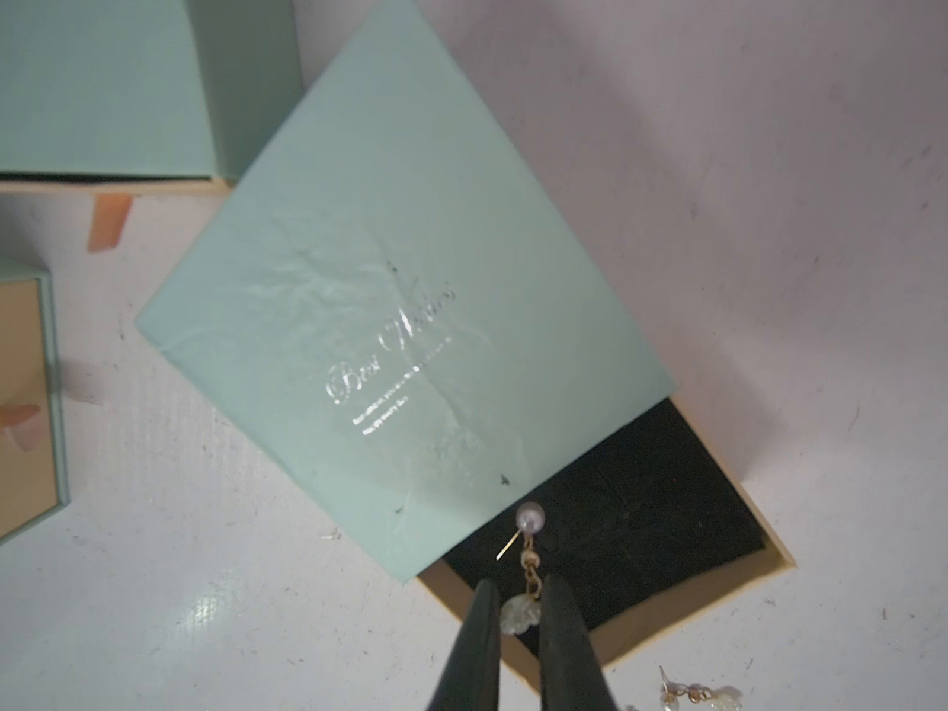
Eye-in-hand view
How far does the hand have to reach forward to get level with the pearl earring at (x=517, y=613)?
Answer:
Something like 0.015 meters.
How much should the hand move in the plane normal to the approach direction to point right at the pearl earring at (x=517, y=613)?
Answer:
Shift 0.006 meters right and 0.029 meters down.
